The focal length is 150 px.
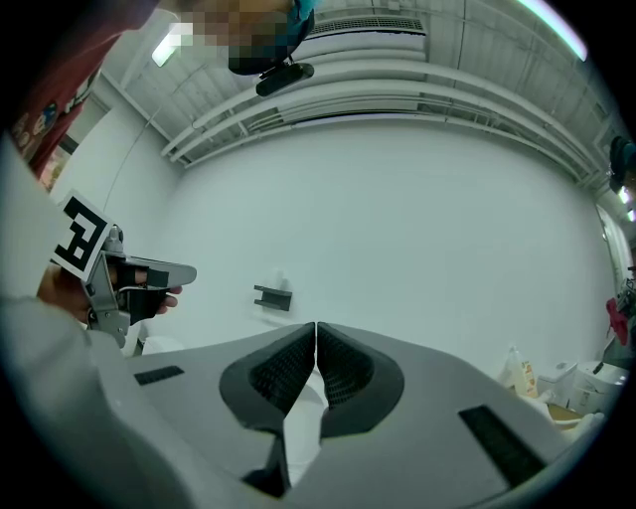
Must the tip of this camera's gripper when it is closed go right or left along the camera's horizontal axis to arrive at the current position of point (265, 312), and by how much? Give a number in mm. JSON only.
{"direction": "left", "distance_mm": 263}

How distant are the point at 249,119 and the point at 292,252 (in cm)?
156.6

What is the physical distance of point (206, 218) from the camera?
113.2 cm

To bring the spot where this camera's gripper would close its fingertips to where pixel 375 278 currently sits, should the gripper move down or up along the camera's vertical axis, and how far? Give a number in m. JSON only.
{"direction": "down", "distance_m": 0.065}

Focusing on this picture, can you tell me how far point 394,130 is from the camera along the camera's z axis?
3.227 feet

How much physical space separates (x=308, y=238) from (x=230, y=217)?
2.275 ft

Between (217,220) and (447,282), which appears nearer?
(447,282)

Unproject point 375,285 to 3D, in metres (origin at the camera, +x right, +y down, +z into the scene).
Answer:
(0.252, 0.148, 0.641)

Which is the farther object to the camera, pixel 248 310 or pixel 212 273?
pixel 212 273

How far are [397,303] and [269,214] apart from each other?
2.903 feet

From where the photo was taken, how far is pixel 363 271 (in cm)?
67.6

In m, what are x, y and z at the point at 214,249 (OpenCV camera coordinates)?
(-0.760, -0.027, 0.969)

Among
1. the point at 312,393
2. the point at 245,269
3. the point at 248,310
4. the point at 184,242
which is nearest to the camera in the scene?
the point at 312,393

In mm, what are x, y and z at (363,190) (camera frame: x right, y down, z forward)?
(264, -370, 835)

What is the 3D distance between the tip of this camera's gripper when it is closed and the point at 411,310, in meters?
0.644

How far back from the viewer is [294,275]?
751 mm

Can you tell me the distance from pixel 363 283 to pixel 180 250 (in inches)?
60.86

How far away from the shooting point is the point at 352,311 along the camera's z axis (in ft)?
2.057

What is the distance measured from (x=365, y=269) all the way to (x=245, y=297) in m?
0.650

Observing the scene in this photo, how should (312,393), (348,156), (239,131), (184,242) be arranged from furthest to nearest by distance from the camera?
1. (239,131)
2. (184,242)
3. (348,156)
4. (312,393)

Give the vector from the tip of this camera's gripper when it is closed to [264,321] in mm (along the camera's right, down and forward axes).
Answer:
(-266, 296, 595)

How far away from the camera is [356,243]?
0.733 m

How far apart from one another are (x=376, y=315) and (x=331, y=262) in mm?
316

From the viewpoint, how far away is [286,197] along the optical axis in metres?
0.958

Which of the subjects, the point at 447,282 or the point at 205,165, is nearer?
the point at 447,282

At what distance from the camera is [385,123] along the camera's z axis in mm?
1043

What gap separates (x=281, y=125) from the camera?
1284mm
